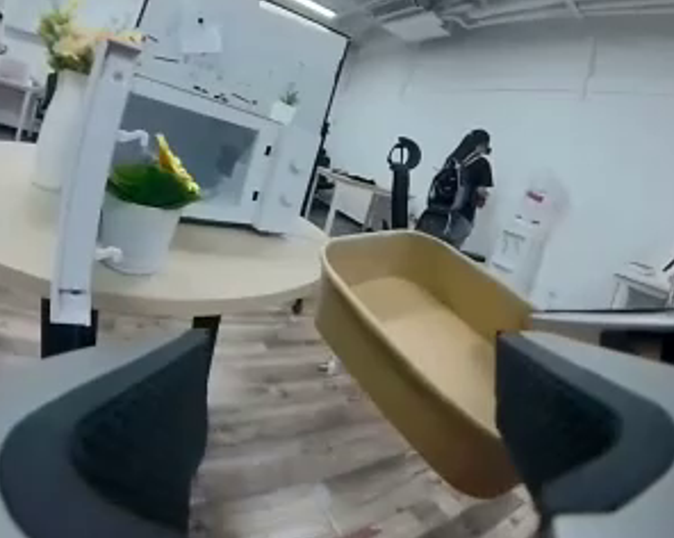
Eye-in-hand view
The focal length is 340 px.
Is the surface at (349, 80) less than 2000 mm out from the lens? no
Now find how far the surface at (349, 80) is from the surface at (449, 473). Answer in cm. My estimate is 614.5 cm.
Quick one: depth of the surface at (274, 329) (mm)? Estimated at 1876 mm.
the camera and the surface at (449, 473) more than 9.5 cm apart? yes
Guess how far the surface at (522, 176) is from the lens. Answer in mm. 3018 mm, roughly.
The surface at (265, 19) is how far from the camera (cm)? 156.5 cm or so.
